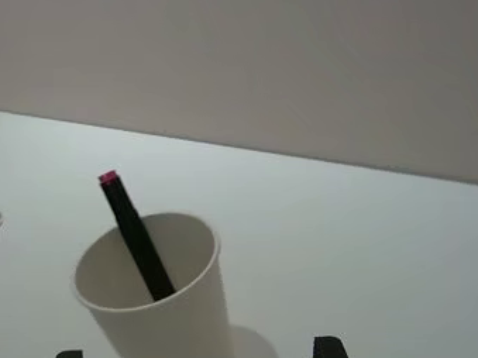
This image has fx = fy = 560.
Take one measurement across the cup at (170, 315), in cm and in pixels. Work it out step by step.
Real size ≈ 7.5 cm
Endpoints: (99, 326), (226, 308)
Size in pixels = √((226 - 99)² + (326 - 308)²) = 128 px
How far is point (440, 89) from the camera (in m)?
0.458
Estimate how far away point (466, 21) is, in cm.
41.5
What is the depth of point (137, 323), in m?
0.293
